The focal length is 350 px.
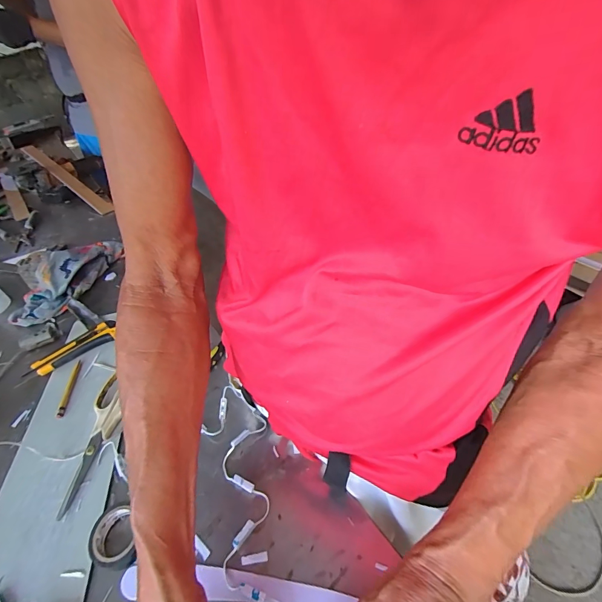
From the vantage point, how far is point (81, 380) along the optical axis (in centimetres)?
54.4

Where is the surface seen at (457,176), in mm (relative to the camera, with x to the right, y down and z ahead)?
(74, -60, 168)

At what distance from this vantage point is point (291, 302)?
10.79 inches

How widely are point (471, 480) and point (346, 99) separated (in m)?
0.31

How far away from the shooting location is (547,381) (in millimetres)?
299

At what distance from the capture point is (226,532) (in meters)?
0.39

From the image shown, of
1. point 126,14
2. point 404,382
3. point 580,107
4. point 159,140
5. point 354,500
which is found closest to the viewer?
point 580,107

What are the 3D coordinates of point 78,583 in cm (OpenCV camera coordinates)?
(-21.9, 27.5, 36.2)

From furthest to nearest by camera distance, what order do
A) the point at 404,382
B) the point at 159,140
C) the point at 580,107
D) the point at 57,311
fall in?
the point at 57,311, the point at 404,382, the point at 159,140, the point at 580,107

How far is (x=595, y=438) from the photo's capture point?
27.3 centimetres

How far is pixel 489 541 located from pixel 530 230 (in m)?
0.23

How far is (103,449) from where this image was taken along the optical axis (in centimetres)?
45.2

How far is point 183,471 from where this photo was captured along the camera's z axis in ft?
0.95

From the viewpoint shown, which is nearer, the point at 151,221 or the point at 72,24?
the point at 72,24

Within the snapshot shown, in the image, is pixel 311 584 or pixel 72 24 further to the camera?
pixel 311 584

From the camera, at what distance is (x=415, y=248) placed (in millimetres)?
201

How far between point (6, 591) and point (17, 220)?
3.220 ft

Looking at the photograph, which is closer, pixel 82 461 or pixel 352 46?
pixel 352 46

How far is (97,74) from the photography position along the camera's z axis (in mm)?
211

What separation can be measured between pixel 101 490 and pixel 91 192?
95.1cm

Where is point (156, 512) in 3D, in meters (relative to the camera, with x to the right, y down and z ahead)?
(-0.105, 0.151, 0.266)

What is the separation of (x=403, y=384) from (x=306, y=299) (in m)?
0.09

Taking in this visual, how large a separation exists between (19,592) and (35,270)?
0.55m
